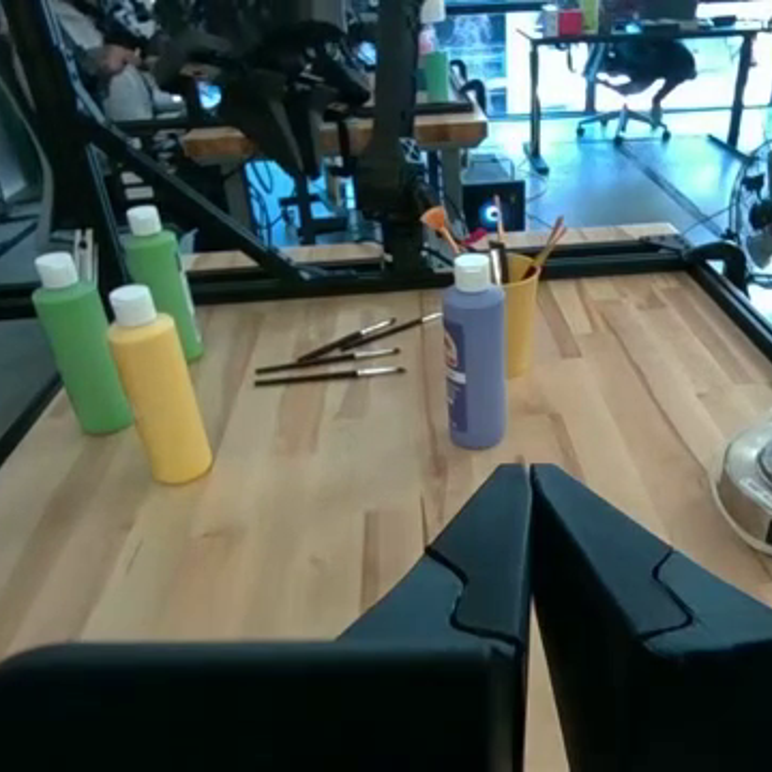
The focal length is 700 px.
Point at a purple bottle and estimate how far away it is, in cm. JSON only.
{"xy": [474, 318], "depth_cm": 52.8}
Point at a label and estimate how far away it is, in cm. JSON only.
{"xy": [457, 384], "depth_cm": 56.9}
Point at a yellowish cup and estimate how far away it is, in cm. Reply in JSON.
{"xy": [524, 309], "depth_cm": 65.1}
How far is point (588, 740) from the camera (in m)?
0.076
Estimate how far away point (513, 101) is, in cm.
433.4
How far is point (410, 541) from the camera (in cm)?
50.7
